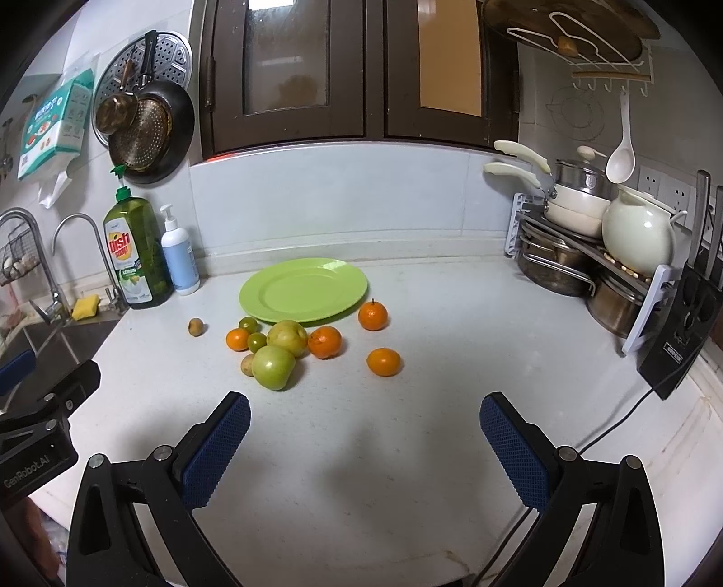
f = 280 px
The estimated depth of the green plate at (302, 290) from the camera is 19.0 in.
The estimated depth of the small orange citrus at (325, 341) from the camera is 12.8 in.
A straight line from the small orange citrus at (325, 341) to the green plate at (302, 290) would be 7.2 in long.
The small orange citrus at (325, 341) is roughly 1.7 in across.
